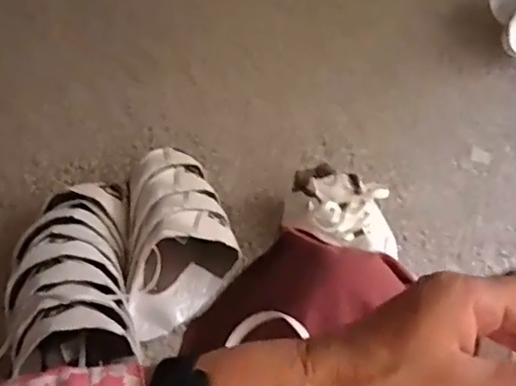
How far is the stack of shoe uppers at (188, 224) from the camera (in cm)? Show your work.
Endpoints: (169, 148), (164, 337)
Actual span ≈ 28.9 cm
Span in pixels = √((169 − 164)² + (337 − 148)²) = 189 px
Focal length ≈ 580 px
Distance = focal length × actual span / span in pixels = 580 × 28.9 / 189 = 88.7 cm
